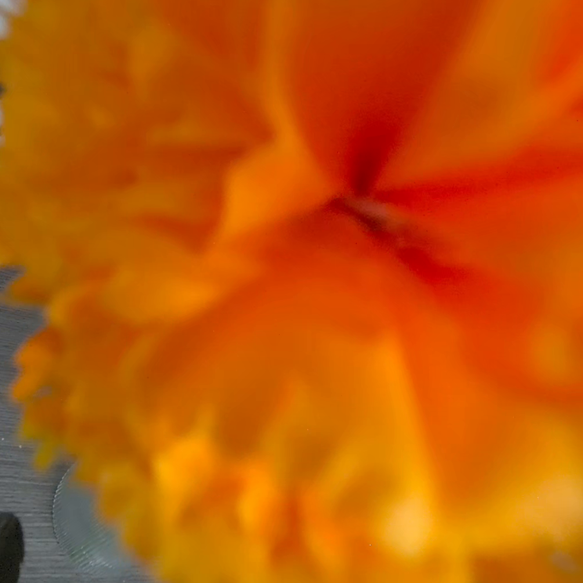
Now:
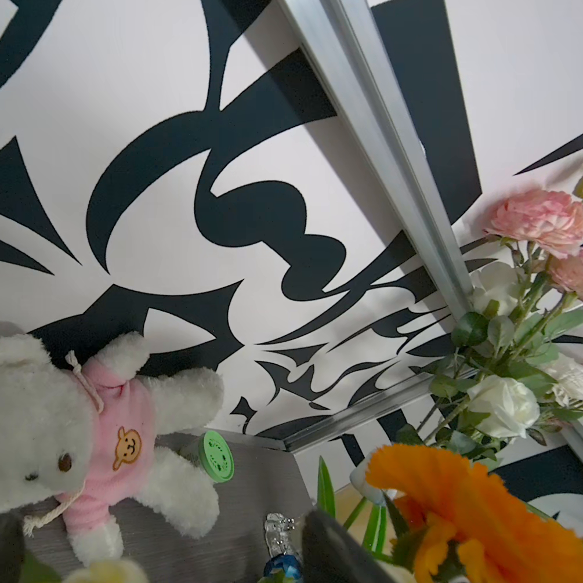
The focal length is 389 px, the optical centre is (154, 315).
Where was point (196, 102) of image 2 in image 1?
out of view
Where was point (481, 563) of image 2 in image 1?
moved
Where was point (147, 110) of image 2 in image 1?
out of view
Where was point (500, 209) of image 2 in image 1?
out of view
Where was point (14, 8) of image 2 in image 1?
out of view
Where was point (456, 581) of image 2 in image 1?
moved
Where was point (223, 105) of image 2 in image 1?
out of view
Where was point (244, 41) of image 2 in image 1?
out of view
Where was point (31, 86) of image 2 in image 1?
out of view
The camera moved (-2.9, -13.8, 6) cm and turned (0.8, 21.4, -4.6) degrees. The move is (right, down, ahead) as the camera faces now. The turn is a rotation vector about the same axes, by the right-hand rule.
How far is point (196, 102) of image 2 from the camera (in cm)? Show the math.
Same point in image 1: out of view, so can't triangulate
Depth ≈ 24.2 cm
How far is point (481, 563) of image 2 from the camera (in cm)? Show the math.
Same point in image 1: it moved, so can't triangulate
Depth ≈ 12.6 cm
